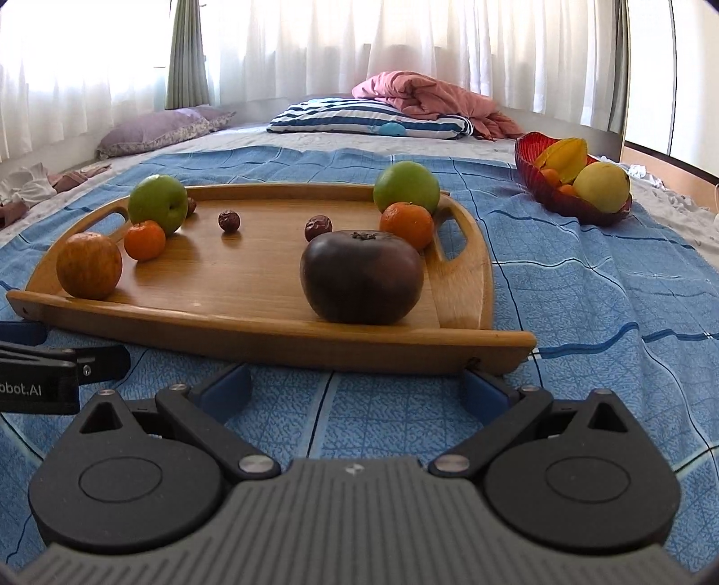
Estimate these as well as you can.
Q1. How much more distant from the viewpoint is the red bowl at (577, 209) than the brownish orange fruit at (89, 266) (mm)? Digits only.
A1. 209

Q2. What distance separates point (255, 16) from the camera (mm)? Digits only.
A2. 1237

Q3. Measured from the camera, is the wooden tray at (251, 288) farther than the dark purple fruit at (361, 276)? Reply YES or NO.
A3. YES

Q4. What's the depth to point (224, 93) (mm)? Digits only.
A4. 1477

Q5. Depth reading at point (413, 282) (mm)? Digits only.
A5. 153

Q6. please estimate depth for point (208, 439)
Report lengths in mm. Digits only.
A6. 62

Q7. Less than 69 millimeters from the camera: is that where point (583, 357) is? Reply YES or NO.
A7. NO

Q8. Find the depth of point (158, 295). Report lengths in mm. Digits only.
A8. 202

